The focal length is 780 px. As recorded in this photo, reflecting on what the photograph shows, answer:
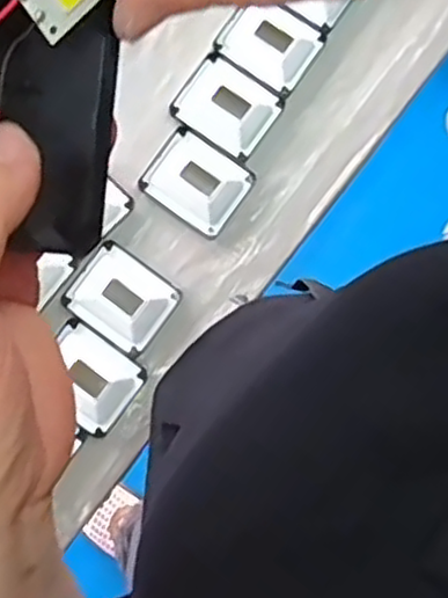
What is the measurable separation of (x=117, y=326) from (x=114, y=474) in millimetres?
119

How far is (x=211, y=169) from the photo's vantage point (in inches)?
26.14

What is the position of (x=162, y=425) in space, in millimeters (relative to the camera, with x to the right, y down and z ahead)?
(-40, 80, 496)

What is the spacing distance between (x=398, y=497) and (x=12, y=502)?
114 mm

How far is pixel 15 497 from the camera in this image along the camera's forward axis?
0.17m

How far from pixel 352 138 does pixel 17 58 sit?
1.656 ft

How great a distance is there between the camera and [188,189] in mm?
662

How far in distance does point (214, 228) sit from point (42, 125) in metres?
0.45

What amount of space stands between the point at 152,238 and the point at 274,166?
0.12m

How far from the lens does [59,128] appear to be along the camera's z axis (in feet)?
0.69

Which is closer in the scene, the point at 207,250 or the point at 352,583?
the point at 352,583

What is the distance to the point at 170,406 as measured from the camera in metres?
0.50

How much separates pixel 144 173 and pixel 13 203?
1.668ft

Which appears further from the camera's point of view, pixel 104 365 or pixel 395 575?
pixel 104 365

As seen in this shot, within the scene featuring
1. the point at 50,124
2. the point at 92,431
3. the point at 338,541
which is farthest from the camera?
the point at 92,431

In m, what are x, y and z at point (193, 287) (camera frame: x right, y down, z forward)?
(-0.027, -0.009, 0.654)

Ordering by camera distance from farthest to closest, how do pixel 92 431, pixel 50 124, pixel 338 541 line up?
pixel 92 431 > pixel 338 541 > pixel 50 124

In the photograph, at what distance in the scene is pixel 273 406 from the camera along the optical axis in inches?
11.53

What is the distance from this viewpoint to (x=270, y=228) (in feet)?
2.22

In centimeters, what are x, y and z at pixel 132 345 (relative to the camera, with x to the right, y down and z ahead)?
(-7.6, 3.8, 63.4)

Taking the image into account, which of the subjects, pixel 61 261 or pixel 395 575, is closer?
pixel 395 575

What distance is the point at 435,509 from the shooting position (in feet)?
0.73

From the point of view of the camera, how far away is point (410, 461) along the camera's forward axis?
0.780 ft
